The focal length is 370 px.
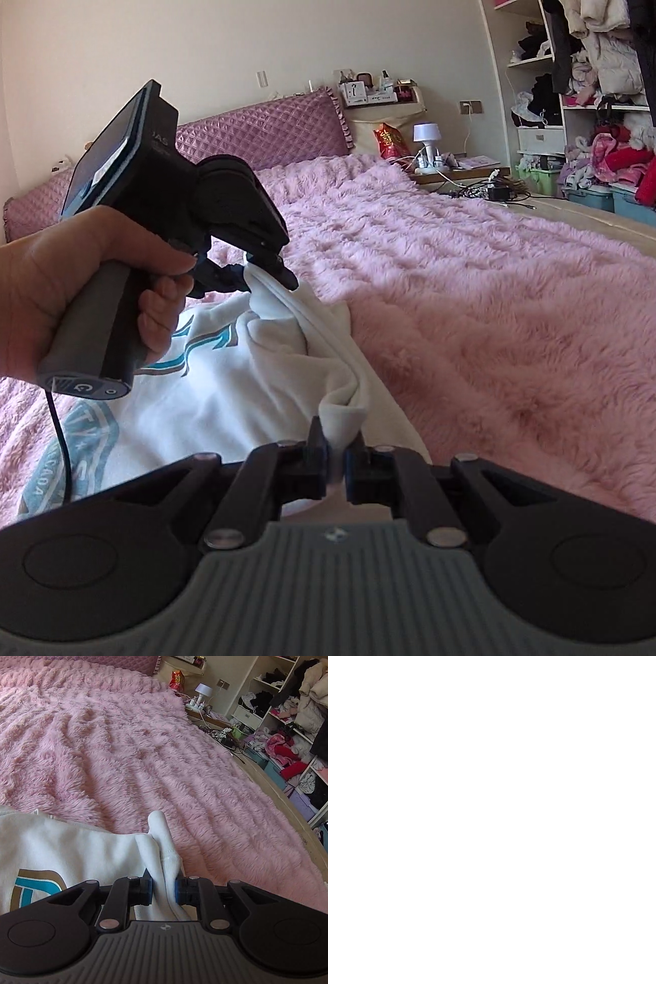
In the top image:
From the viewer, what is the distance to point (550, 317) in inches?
10.07

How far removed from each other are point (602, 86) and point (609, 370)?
6.140ft

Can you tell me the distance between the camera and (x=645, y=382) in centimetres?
16.3

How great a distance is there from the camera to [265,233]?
0.23 m

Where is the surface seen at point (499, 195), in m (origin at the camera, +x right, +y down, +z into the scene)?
(0.524, -0.411, 1.032)

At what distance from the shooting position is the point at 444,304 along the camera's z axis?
1.047ft

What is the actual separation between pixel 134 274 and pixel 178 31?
7.529 ft

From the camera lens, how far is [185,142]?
5.334 feet

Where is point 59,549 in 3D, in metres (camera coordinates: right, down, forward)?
(-0.045, 0.036, 0.043)

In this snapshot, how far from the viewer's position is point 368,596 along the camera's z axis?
0.04 meters

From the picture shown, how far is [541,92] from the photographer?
1710 mm

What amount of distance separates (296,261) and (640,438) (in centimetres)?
47.9

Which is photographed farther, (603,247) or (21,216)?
(21,216)

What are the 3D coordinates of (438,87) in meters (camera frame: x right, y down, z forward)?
(0.647, -1.442, 1.864)

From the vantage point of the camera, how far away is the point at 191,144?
5.346ft

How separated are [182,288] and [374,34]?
2.28 metres

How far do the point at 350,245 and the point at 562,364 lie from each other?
0.40m

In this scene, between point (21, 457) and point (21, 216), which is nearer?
point (21, 457)

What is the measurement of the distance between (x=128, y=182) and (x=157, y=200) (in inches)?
0.75

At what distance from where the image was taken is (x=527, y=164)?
1966 mm

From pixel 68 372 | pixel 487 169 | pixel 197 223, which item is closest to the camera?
pixel 68 372

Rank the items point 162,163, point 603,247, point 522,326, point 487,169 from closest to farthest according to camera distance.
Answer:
point 162,163, point 522,326, point 603,247, point 487,169
